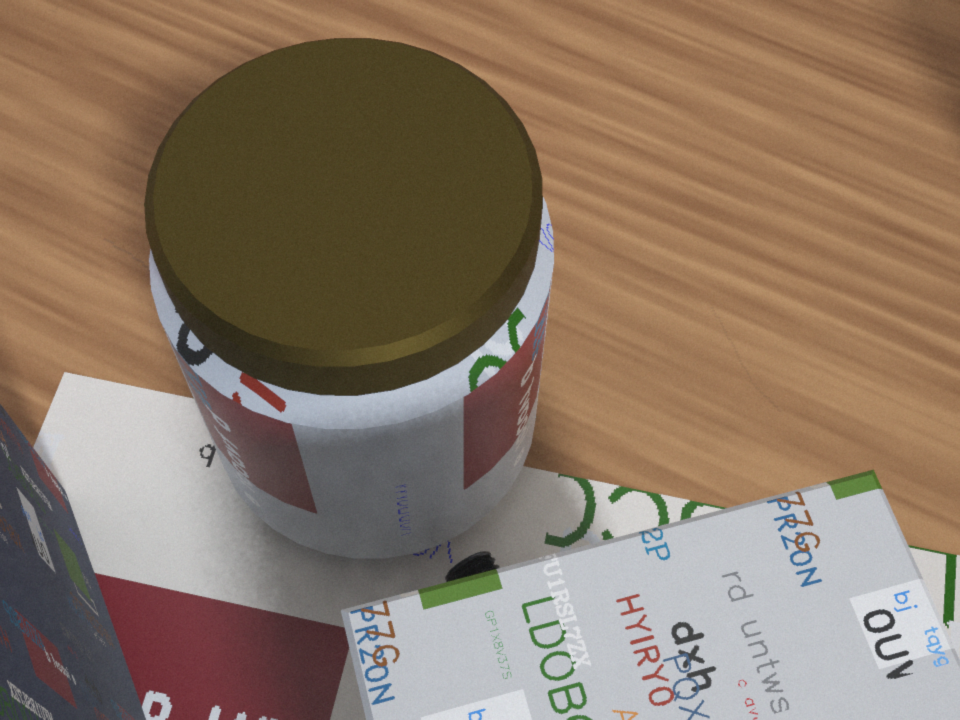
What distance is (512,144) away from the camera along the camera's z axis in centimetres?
22.8

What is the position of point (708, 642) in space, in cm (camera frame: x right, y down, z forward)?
(2.6, 3.2, 14.3)

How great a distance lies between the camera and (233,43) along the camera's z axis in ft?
1.19

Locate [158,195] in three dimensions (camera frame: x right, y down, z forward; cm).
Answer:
(-5.6, -2.9, 22.2)

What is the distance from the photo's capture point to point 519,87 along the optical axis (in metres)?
0.36

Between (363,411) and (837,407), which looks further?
(837,407)

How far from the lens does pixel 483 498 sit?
280mm

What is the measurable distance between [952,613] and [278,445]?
0.16 meters

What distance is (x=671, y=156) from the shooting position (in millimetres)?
346

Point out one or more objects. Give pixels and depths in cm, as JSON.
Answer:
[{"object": "jar", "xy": [356, 289], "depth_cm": 21.3}]

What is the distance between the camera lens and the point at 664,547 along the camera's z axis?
0.486 feet

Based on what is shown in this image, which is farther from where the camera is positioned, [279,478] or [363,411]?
[279,478]

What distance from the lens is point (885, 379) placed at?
31.5 cm

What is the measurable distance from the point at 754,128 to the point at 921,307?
68 mm

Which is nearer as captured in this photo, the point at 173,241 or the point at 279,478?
the point at 173,241

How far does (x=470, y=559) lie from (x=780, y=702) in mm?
137

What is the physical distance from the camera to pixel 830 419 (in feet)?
1.02

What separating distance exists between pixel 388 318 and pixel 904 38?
224mm
